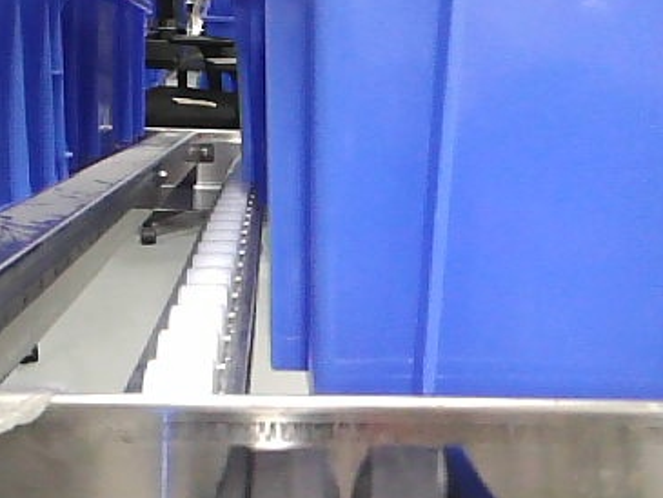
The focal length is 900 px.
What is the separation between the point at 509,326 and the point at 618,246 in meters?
0.033

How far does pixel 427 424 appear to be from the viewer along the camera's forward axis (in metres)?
0.195

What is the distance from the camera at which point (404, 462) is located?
10.2 centimetres

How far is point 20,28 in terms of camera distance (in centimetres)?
51.2

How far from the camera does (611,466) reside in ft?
0.671

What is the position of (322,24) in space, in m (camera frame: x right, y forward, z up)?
(-0.002, 0.207, 0.051)

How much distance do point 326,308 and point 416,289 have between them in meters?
0.024

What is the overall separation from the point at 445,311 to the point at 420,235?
0.022 meters

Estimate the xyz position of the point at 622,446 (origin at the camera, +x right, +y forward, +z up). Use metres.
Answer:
(0.066, 0.203, -0.045)

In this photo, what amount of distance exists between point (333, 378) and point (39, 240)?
21.1 cm

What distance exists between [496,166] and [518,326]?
4.4 centimetres

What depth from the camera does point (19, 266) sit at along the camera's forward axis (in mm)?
365

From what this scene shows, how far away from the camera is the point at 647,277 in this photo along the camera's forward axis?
22.4cm

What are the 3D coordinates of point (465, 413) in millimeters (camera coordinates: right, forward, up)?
(28, 186, -34)

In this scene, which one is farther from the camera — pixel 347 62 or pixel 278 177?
pixel 278 177

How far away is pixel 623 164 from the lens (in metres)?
0.215

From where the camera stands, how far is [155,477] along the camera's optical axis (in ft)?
0.652

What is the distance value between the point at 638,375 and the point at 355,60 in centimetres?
10.8

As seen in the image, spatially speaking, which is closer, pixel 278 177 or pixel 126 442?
pixel 126 442

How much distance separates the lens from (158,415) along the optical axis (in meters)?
0.197
